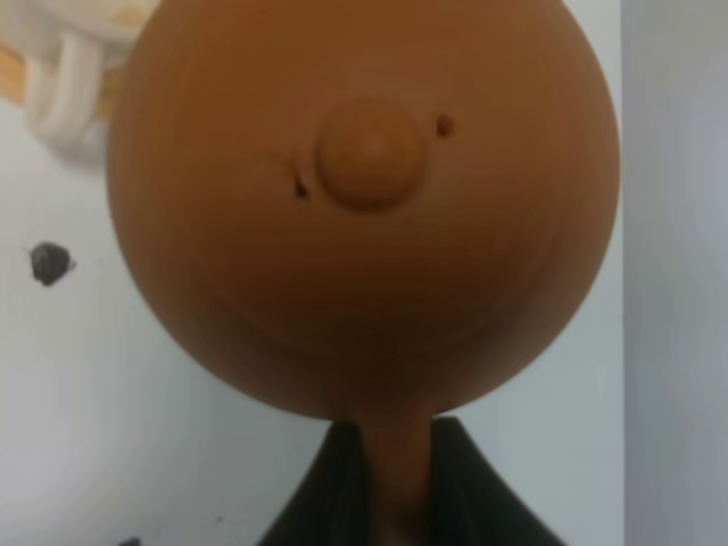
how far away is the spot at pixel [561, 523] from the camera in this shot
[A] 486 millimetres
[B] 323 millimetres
[B] 323 millimetres
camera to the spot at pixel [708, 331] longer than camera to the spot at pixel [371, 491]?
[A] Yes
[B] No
[A] Yes
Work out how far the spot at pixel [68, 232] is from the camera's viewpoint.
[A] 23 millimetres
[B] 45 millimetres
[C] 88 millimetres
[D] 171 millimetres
[D] 171 millimetres
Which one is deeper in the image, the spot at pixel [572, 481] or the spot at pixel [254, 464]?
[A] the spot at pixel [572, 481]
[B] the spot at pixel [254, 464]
[A] the spot at pixel [572, 481]
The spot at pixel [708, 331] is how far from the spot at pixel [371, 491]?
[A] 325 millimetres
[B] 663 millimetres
[A] 325 millimetres
